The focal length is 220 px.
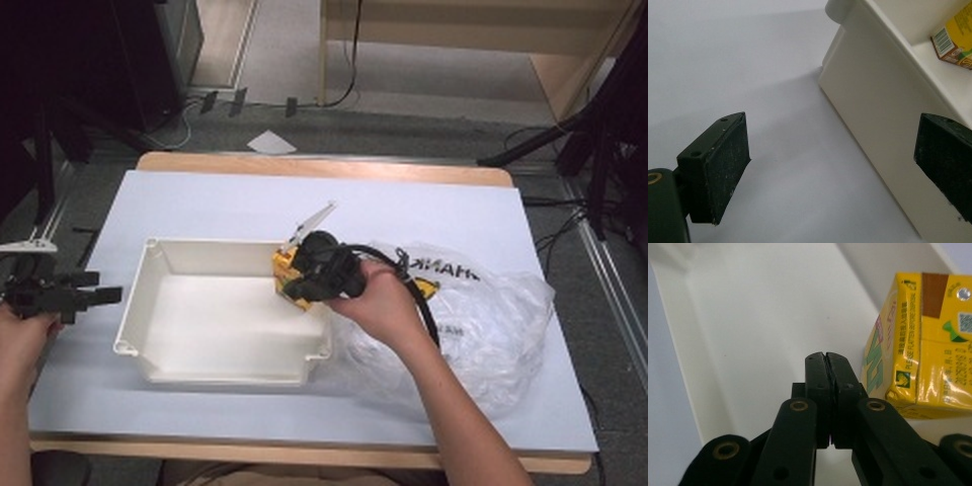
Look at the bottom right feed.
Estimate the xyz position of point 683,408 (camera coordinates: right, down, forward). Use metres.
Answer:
(-0.120, 0.042, 0.210)

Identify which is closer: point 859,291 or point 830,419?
point 830,419

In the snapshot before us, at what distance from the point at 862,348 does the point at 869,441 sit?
5.84 inches

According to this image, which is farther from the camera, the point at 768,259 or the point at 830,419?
the point at 768,259

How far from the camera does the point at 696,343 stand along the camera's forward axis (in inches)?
8.45

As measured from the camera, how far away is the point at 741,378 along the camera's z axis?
210mm

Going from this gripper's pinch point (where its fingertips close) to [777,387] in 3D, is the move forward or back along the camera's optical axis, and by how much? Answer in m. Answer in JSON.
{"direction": "forward", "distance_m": 0.092}

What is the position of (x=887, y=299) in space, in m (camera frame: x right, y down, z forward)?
(0.036, -0.030, 0.102)

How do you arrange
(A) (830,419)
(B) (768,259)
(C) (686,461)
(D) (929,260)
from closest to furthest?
(A) (830,419) → (D) (929,260) → (C) (686,461) → (B) (768,259)

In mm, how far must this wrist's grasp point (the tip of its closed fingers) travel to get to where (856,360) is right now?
96

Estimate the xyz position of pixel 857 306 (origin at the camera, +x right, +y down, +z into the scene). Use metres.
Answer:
(0.047, -0.058, 0.217)

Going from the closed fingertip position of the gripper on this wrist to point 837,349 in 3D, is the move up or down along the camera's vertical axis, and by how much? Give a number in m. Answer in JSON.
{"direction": "up", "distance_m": 0.020}

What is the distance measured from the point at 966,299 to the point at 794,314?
0.15 m

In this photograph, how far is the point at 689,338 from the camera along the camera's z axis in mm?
211

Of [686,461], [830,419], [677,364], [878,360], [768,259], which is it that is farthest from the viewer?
[768,259]

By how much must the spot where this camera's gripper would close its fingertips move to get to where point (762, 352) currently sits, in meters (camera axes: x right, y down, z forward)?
(-0.055, -0.018, 0.102)

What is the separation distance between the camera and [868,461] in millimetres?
68

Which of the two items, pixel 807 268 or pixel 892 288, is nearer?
pixel 892 288

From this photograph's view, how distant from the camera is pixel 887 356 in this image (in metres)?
0.10

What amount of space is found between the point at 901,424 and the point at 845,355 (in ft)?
0.47

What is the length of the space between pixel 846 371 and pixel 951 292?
0.06m

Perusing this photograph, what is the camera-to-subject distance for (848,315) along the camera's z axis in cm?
21.6

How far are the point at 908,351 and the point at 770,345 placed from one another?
0.15 m

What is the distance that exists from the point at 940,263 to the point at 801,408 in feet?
0.44

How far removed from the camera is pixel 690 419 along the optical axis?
0.21 metres

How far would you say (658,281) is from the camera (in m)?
0.22

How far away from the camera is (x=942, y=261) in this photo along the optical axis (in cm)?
13.6
